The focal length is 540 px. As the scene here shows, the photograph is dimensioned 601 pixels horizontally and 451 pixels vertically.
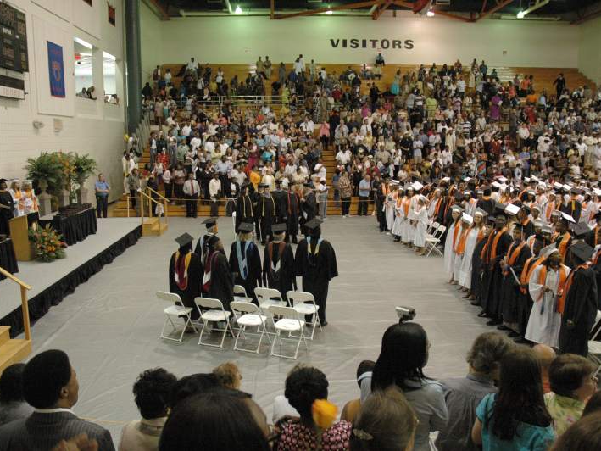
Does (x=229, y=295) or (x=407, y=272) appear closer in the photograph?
(x=229, y=295)

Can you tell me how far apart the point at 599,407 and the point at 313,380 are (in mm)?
1304

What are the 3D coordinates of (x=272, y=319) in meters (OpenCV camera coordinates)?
(-0.44, 1.47, 8.51)

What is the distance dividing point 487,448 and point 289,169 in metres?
16.9

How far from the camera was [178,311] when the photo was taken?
7.76 m

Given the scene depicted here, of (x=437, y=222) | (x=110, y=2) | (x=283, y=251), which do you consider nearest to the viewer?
(x=283, y=251)

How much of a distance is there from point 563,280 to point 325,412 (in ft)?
18.7

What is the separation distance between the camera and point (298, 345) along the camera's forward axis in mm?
7158

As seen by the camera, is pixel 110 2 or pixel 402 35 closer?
pixel 110 2

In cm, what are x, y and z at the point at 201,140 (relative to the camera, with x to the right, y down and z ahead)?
(-397, -341, 2160)

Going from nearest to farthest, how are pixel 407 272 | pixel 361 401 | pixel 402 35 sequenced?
pixel 361 401 → pixel 407 272 → pixel 402 35

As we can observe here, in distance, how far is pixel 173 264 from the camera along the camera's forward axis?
26.9ft

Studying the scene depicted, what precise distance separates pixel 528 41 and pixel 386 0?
11.3m

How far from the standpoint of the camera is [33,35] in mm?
14741

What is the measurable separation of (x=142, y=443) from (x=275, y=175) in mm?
16313

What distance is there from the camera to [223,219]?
18.6m

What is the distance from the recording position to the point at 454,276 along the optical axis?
10.8 m

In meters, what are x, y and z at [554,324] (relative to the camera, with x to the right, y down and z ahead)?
(3.37, 1.31, 7.29)

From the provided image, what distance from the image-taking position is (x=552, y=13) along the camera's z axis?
105ft

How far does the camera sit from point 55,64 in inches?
636

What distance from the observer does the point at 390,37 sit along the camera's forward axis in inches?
1223

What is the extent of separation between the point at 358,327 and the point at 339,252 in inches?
210

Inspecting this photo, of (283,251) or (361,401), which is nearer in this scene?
(361,401)
